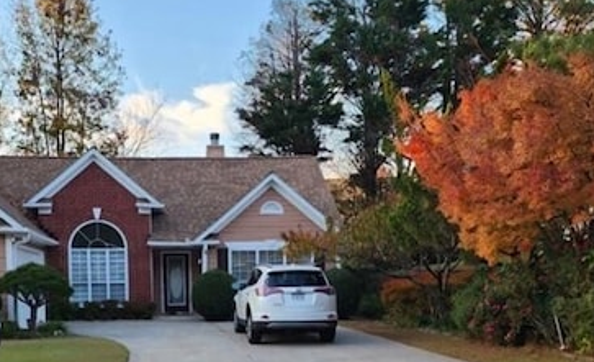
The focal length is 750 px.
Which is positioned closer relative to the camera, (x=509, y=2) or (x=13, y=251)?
(x=13, y=251)

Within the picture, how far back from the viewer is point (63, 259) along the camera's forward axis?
24.9m

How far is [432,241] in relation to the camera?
1778 cm

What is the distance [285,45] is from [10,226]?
27.5 meters

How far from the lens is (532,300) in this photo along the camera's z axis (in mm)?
14728

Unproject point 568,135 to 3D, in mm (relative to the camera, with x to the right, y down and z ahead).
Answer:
(4297, -719, 12596)

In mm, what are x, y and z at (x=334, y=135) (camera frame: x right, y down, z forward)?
(2025, -2523, 42119)

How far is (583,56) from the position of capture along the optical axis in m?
12.9

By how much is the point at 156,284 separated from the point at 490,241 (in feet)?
50.1

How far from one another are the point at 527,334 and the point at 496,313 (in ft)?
2.23

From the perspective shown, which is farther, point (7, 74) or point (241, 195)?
point (7, 74)

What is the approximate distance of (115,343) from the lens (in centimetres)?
1610

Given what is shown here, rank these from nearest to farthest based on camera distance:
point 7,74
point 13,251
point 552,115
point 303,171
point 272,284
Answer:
point 552,115, point 272,284, point 13,251, point 303,171, point 7,74

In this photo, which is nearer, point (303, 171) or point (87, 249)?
point (87, 249)

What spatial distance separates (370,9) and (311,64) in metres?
4.32

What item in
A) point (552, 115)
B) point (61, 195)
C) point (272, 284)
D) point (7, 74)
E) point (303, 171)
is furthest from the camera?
point (7, 74)

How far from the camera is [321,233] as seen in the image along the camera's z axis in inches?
933

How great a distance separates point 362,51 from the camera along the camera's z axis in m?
39.1

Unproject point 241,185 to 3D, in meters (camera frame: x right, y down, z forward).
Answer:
(-2.19, 0.20, 29.26)

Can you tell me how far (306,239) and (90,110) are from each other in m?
20.3

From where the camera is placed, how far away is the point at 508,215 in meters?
13.4

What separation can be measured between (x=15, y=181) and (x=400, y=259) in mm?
15337

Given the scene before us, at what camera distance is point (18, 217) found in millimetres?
22223
